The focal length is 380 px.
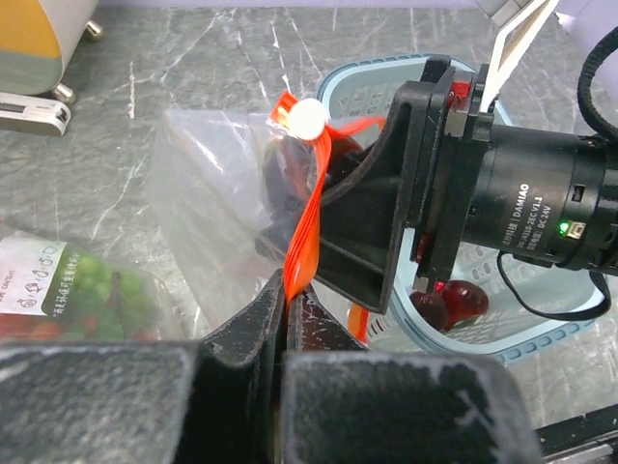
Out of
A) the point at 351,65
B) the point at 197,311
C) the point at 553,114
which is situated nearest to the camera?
the point at 351,65

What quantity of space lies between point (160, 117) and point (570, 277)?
0.511 meters

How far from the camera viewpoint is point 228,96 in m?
0.546

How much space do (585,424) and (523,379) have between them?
546mm

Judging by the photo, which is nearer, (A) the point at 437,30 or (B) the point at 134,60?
(B) the point at 134,60

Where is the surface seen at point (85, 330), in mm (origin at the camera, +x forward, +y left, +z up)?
(300, 178, -76)

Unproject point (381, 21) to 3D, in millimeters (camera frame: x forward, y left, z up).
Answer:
(671, -132, 381)

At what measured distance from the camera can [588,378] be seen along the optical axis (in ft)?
1.499

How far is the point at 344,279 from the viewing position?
19.8 centimetres

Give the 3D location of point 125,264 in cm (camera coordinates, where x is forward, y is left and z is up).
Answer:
(41.3, 20.1, -3.3)

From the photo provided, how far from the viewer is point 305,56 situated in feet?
1.982

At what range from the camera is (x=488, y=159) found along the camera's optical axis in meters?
0.158

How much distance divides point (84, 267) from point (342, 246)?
27.7 cm

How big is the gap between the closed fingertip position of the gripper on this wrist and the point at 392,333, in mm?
309

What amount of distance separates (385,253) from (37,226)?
42.4cm

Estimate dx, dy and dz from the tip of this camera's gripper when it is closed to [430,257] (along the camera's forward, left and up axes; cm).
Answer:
(2.4, -5.5, 0.8)

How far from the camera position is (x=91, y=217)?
44.0 centimetres

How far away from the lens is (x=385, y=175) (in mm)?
163

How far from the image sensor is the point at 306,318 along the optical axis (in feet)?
0.353

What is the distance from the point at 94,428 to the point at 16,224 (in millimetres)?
502

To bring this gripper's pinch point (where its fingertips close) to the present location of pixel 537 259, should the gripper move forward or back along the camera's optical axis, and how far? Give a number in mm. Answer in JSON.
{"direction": "forward", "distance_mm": 24}

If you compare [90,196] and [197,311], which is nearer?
[197,311]

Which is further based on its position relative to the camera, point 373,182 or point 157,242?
point 157,242

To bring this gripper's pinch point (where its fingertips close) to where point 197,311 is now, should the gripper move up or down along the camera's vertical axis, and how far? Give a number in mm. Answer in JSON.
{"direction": "down", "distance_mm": 66}

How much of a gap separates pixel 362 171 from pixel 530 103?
63.3 cm

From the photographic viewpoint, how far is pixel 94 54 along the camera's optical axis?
53.7cm

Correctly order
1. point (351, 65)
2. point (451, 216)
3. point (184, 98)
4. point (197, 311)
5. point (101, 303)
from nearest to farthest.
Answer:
point (451, 216), point (101, 303), point (351, 65), point (197, 311), point (184, 98)
